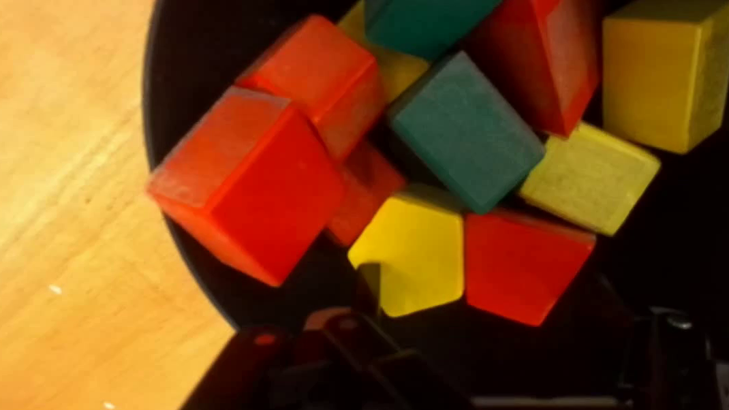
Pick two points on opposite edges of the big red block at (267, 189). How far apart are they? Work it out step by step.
Physical size ≈ 4.4 cm
Edges: (192, 127), (320, 233)
Apparent size = √((320 - 192)² + (233 - 127)²) = 166 px
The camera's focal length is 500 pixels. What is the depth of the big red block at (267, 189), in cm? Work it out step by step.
Distance = focal length · physical size / apparent size = 500 · 4.4 / 166 = 13.3 cm
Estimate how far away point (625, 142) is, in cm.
14.4
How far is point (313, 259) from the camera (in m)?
0.178
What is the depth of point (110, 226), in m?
0.217
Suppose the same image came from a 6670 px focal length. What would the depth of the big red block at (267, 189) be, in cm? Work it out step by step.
Distance = focal length · physical size / apparent size = 6670 · 4.4 / 166 = 176.8 cm
